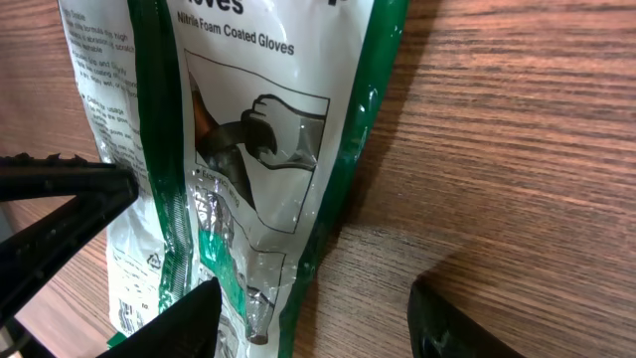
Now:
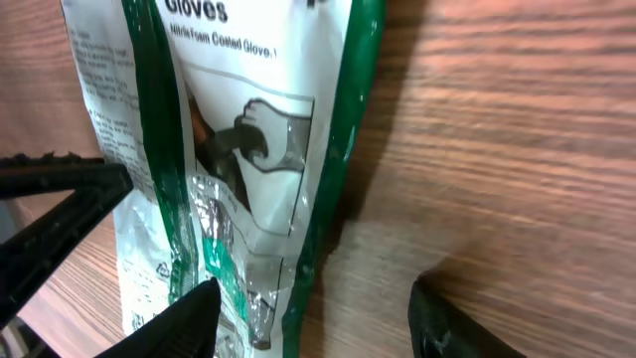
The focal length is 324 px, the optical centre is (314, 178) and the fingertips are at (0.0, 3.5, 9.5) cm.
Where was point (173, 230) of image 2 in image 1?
[167, 221]
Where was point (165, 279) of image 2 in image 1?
[156, 271]
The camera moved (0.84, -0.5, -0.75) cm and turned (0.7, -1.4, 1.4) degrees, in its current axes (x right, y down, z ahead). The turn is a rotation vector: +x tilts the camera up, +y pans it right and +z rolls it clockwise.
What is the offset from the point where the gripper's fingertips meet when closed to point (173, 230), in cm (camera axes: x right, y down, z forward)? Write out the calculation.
In image 1: (167, 221)
Lens distortion: small
Without the rotation = (167, 221) rotated by (-0.7, 1.4, -1.4) degrees = (177, 228)
Shift in x = 177 - 173 = 4 px, too small to triangulate
Depth ≈ 13.6 cm
Right of the camera = (x - centre x) × depth / focal length = (173 - 314) × 13.6 / 324 = -5.9 cm
Down from the camera = (y - centre y) × depth / focal length = (230 - 178) × 13.6 / 324 = 2.2 cm
Offset = (right, down, depth) - fingertips = (-5.9, 2.2, 13.6) - (0.0, 3.5, 9.5) = (-5.9, -1.3, 4.1) cm
Would closing now pinch that exact spot? no
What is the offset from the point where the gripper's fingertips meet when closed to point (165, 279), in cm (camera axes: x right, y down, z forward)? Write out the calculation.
In image 1: (156, 271)
Lens distortion: small
Without the rotation = (156, 271) rotated by (-0.7, 1.4, -1.4) degrees = (167, 278)
Shift in x = 167 - 165 = 2 px, too small to triangulate
Depth ≈ 15.5 cm
Right of the camera = (x - centre x) × depth / focal length = (165 - 314) × 15.5 / 324 = -7.1 cm
Down from the camera = (y - centre y) × depth / focal length = (279 - 178) × 15.5 / 324 = 4.8 cm
Offset = (right, down, depth) - fingertips = (-7.1, 4.8, 15.5) - (0.0, 3.5, 9.5) = (-7.1, 1.3, 6.0) cm
Would closing now pinch that exact spot? no
